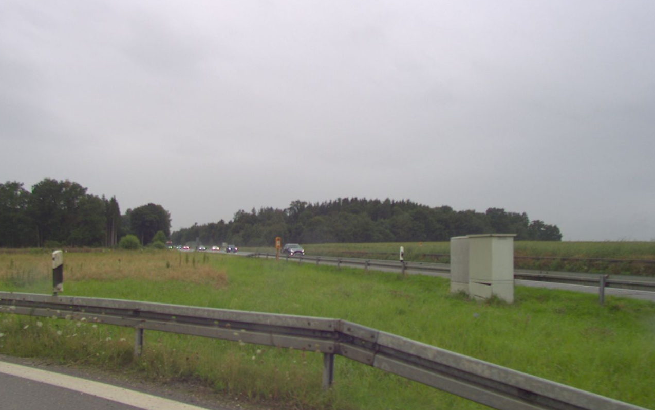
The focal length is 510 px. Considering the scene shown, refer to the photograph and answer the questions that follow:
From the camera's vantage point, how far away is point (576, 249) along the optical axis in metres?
31.0

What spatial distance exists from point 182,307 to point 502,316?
6.30 meters

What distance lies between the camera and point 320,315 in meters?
9.28

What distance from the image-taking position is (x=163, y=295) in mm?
12123

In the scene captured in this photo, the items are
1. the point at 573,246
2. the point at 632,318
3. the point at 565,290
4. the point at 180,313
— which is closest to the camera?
the point at 180,313

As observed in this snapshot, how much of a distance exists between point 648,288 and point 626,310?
0.67 m

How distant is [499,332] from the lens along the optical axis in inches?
323

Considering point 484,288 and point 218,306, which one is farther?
point 484,288

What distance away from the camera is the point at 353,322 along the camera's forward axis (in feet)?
28.9

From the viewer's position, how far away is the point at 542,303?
1281 centimetres

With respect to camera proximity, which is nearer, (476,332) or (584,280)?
(476,332)

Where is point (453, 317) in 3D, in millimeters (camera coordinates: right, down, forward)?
(2421, 2123, 10175)

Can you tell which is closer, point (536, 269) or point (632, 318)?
point (632, 318)

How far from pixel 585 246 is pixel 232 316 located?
28.1 meters

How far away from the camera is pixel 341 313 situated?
9.57m

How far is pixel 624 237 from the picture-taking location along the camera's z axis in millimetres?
29164

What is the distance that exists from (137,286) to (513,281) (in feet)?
33.8

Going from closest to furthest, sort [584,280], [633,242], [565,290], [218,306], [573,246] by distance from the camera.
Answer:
[218,306]
[584,280]
[565,290]
[633,242]
[573,246]

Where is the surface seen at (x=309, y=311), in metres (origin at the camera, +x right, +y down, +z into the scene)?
(-0.34, 1.92, 9.42)

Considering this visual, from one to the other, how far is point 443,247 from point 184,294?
3696 centimetres

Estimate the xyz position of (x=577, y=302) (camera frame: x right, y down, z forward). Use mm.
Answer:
(5826, 2252, 12629)

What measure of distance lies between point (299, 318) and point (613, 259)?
78.7ft

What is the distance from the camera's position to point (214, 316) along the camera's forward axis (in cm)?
941
